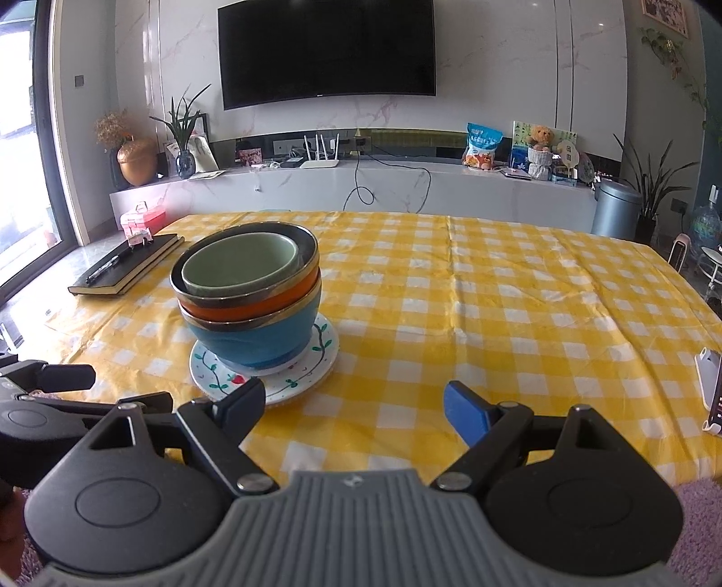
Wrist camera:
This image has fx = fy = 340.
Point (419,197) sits 1.55 m from the camera.
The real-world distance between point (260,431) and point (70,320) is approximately 0.39 m.
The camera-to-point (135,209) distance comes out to 1.73 m.
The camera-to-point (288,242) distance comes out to 0.27 m.
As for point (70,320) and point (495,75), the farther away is point (495,75).
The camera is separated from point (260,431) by 0.24 m.
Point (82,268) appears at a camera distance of 1.55 m.
